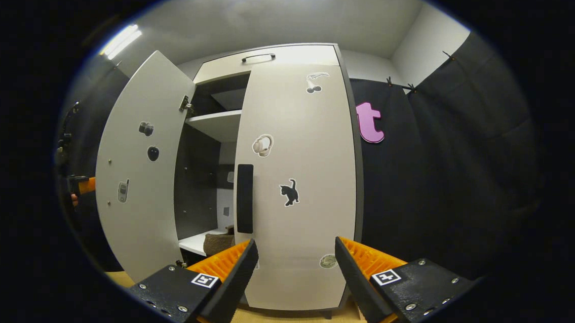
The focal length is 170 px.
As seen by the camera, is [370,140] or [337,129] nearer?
[337,129]

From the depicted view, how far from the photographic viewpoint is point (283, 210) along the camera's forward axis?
0.31 meters

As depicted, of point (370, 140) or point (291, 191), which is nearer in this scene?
point (291, 191)

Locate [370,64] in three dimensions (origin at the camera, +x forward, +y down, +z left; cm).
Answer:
(137.4, -130.1, -95.6)

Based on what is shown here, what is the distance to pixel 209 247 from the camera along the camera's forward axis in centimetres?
31.7

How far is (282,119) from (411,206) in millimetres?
803

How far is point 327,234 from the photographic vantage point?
0.947 ft

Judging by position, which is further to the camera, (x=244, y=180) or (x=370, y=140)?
(x=370, y=140)

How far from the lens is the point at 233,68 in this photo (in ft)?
1.45

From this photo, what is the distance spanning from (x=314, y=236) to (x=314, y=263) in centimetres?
7.5

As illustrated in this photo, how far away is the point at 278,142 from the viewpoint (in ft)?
1.12

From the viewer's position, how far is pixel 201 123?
0.48 metres

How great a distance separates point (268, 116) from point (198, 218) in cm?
49.1

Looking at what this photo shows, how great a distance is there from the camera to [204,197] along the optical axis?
0.58 m

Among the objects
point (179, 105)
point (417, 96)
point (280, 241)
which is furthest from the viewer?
point (417, 96)

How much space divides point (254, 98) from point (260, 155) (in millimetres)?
175

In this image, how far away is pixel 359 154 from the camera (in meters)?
0.32

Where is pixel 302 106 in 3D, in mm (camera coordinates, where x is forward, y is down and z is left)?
(357, -146, -34)

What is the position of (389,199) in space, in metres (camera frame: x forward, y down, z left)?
(0.672, 0.214, -0.508)

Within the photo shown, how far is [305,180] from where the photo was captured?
31.8 cm

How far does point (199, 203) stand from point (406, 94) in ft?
4.62

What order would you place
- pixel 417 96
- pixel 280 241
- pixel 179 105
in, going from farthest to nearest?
1. pixel 417 96
2. pixel 179 105
3. pixel 280 241

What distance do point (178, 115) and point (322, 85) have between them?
438mm
